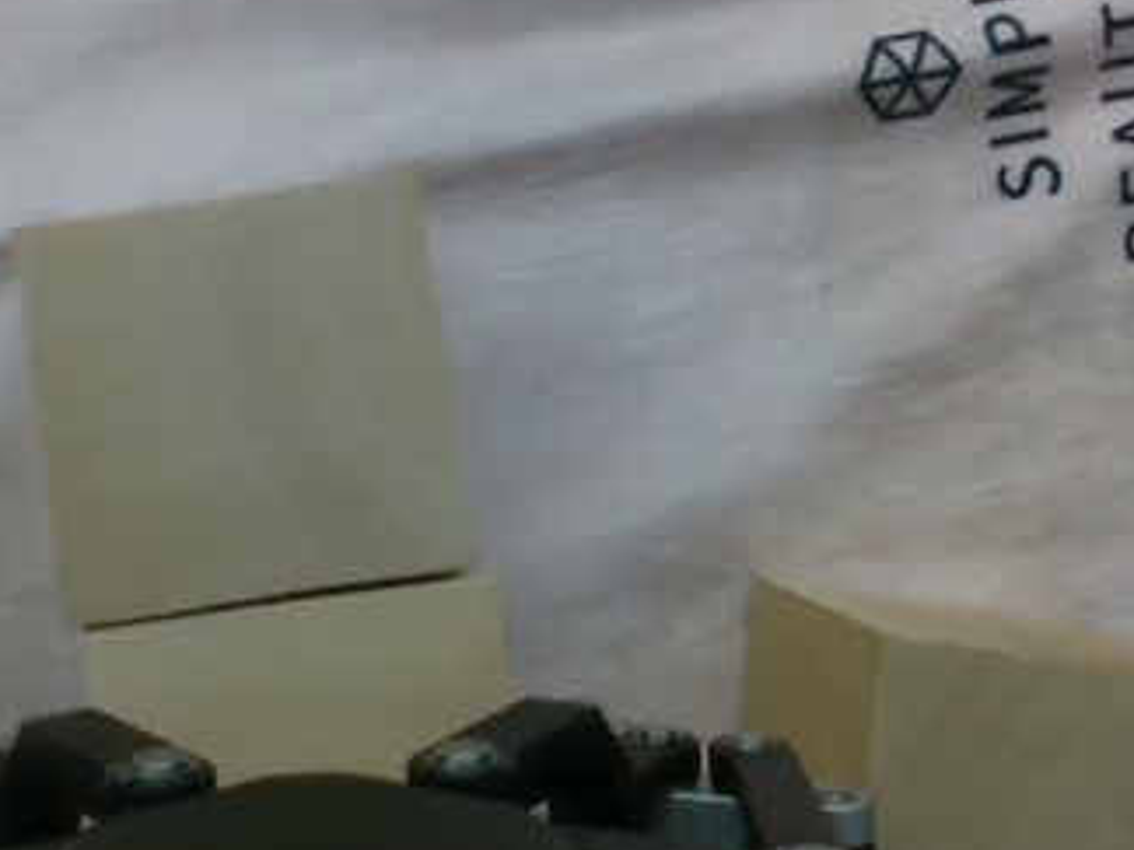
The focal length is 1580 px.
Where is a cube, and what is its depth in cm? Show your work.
Pixel: (232, 316)
Endpoints: (43, 430), (445, 371)
Size in the image = sqrt((445 - 43)**2 + (430 - 371)**2) = 406 px
True size ~ 5.8 cm
Distance from the camera = focal length * true size / size in the image = 1580 * 5.8 / 406 = 22.6 cm
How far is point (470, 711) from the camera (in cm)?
22.6
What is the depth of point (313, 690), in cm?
22.5
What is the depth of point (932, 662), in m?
0.232
